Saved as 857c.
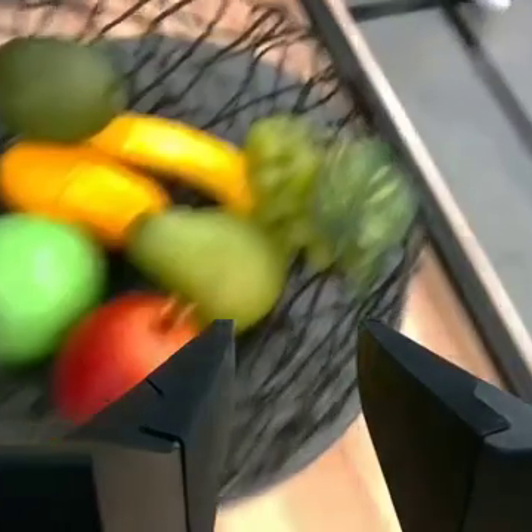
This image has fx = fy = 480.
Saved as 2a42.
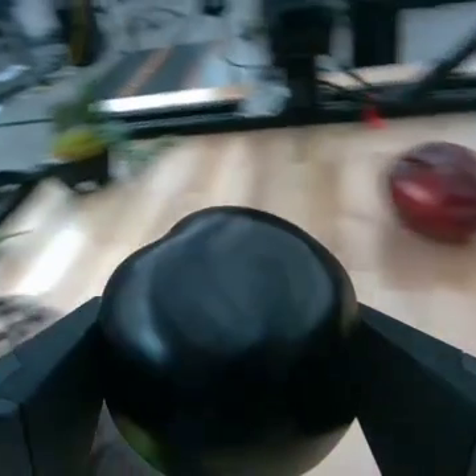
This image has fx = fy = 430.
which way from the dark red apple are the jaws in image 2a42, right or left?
left
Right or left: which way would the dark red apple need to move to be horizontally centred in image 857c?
right
